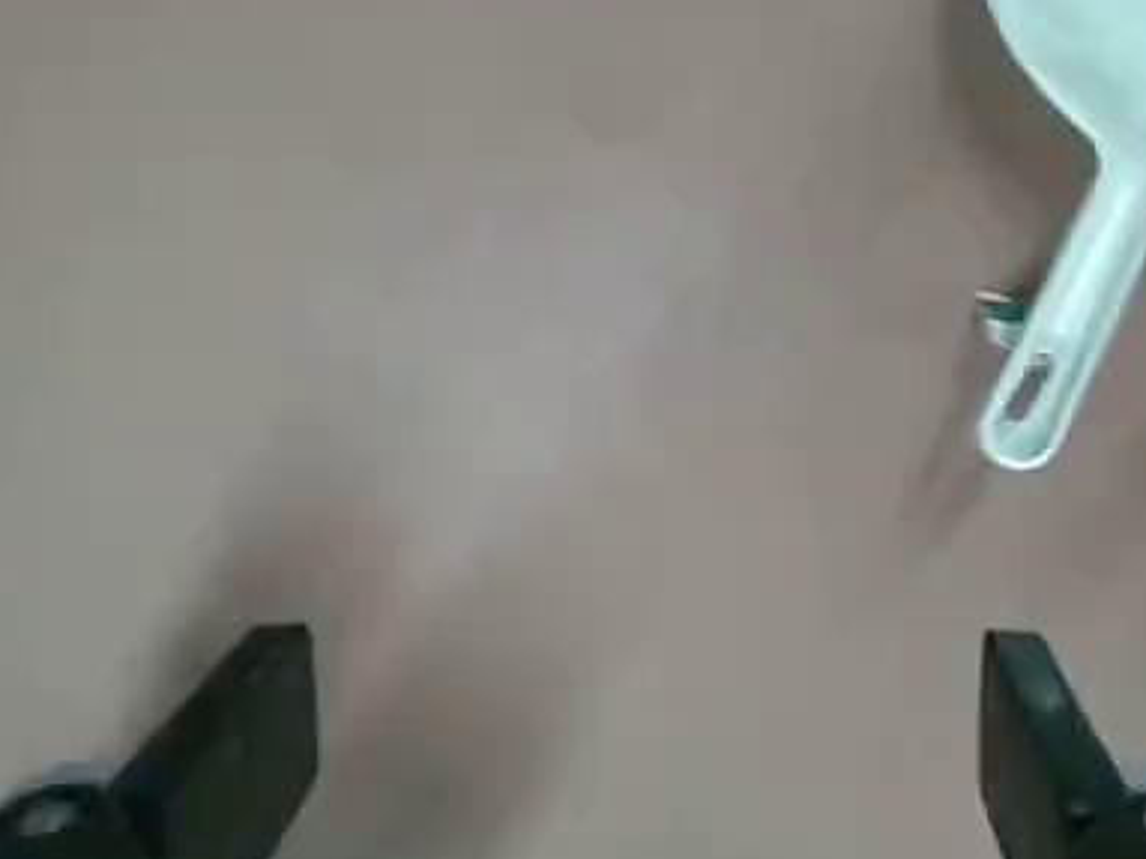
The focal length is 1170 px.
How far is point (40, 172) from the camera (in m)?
0.54
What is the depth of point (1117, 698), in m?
0.55
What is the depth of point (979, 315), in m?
0.52
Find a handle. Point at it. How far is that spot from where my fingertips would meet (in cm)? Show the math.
Where the fingertips would meet: at (655, 650), depth: about 15.6 cm
Handle: at (1114, 234), depth: about 46.1 cm
Forward = object depth - fingertip depth = 46.1 - 15.6 = 30.5 cm
Right of the fingertips: about 16.6 cm
Down from the fingertips: about -6.6 cm
Straight-line distance = sqrt(forward^2 + right^2 + down^2) = sqrt(30.5^2 + 16.6^2 + (-6.6)^2) = 35.3 cm
